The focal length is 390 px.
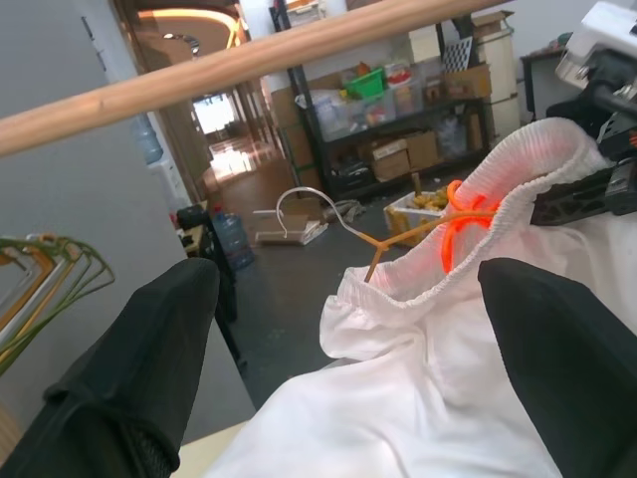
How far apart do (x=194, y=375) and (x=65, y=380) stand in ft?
0.09

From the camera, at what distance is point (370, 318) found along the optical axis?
29.5 cm

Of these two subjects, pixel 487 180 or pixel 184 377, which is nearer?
pixel 184 377

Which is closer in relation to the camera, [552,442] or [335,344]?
[552,442]

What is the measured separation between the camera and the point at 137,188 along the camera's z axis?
852mm

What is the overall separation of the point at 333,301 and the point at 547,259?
155mm

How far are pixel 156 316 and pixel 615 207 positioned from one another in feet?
0.71

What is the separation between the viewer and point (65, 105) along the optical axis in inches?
11.17

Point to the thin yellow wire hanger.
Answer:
(384, 244)

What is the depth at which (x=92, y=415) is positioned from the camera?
0.190 ft

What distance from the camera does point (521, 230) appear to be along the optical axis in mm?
232

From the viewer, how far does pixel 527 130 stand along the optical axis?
0.21m

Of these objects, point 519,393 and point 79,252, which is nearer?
point 519,393

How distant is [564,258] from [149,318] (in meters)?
0.23

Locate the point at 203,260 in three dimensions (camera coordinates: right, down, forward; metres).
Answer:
(-0.029, 0.005, 0.097)

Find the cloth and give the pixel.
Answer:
(398, 398)

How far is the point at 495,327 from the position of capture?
97 millimetres

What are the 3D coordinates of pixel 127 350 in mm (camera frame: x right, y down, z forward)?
(-31, 17, 62)

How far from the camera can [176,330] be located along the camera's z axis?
0.07 m
